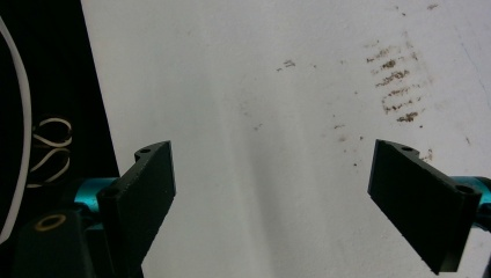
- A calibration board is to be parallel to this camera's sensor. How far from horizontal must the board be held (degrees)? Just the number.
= 7
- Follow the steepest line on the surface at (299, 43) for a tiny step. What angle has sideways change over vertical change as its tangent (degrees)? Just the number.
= 90
